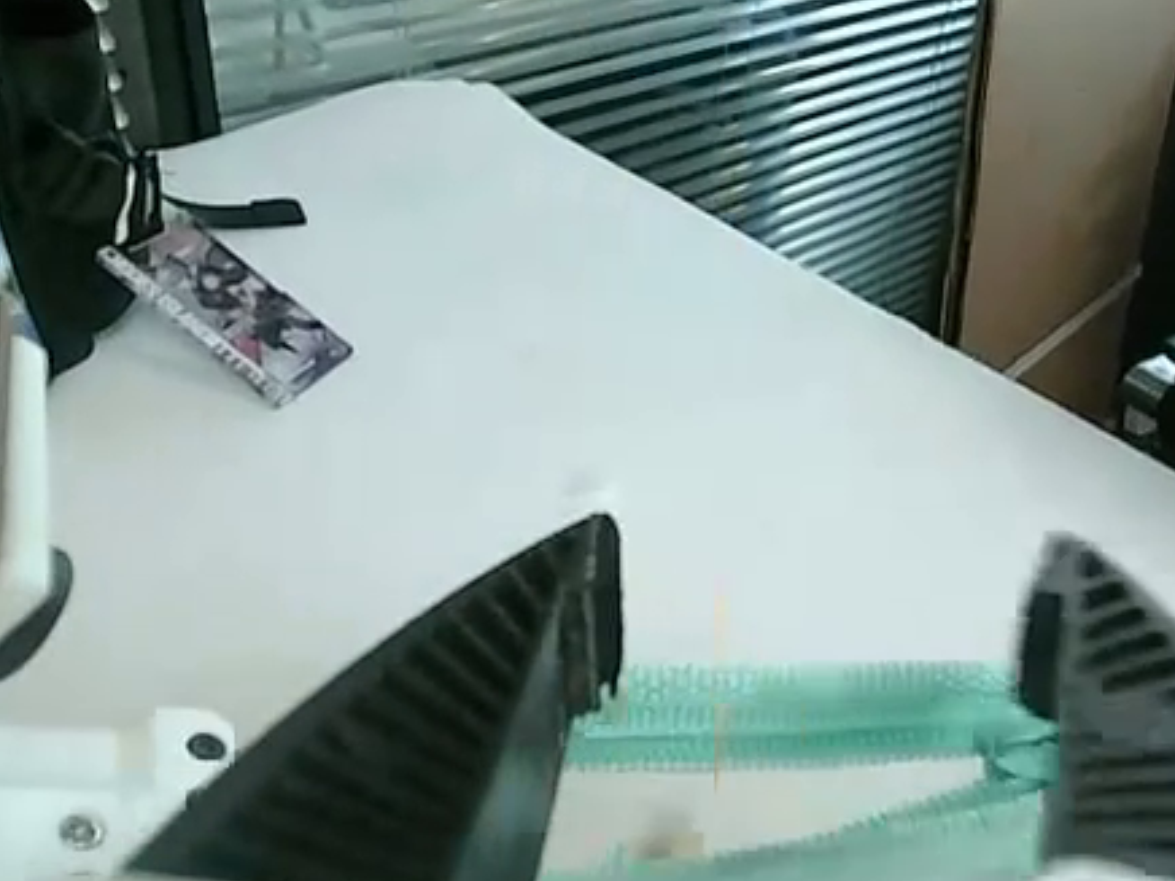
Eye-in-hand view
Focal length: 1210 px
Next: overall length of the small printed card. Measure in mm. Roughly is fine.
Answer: It comes to about 96 mm.
